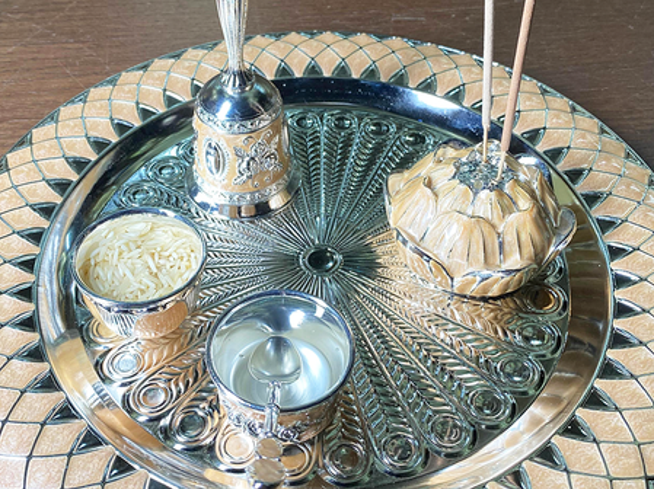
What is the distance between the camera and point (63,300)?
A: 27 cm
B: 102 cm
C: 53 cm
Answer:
C
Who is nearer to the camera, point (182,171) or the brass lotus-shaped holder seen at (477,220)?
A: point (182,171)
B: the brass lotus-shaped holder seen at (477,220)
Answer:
B
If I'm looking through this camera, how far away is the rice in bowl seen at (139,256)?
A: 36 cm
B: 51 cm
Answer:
B
